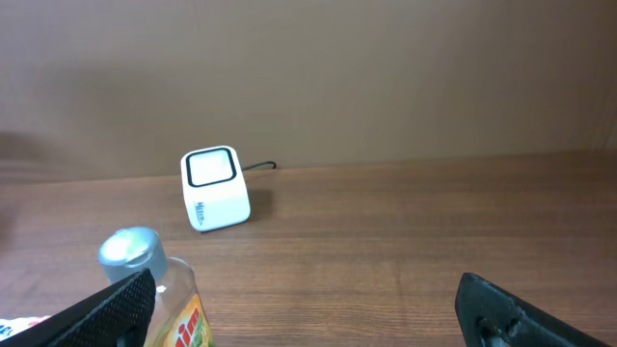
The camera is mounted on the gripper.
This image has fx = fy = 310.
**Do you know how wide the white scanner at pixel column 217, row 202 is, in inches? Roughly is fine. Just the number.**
3

